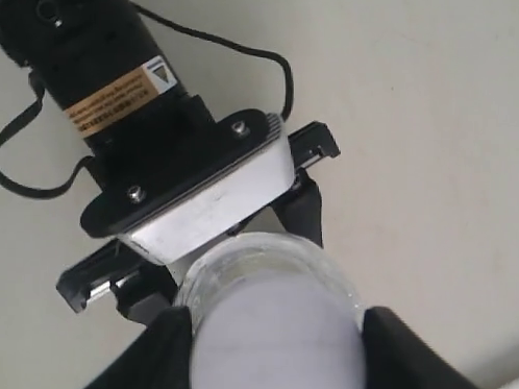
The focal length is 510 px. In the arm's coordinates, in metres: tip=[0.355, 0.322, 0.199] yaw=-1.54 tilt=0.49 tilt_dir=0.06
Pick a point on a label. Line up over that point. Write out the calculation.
Label: at (152, 79)
Going straight down, the gripper lands at: (272, 297)
Offset right in the image ≈ -0.059 m
Offset up in the image ≈ 0.106 m
Image right, in the arm's axes = (cos(yaw), sin(yaw)) = (cos(-1.54), sin(-1.54)) = (0.031, -1.000)
Image up, in the arm's axes = (-sin(yaw), cos(yaw)) = (1.000, 0.031)
Move = offset right × image right + offset up × image up = -0.059 × (0.031, -1.000) + 0.106 × (1.000, 0.031) = (0.104, 0.062) m
Goal = tip + move = (0.355, 0.322) + (0.104, 0.062) = (0.459, 0.384) m
Length of the move = √(0.104² + 0.062²) = 0.121 m
Lined up before the move (within 0.02 m)? 0.121 ≥ 0.02, so no
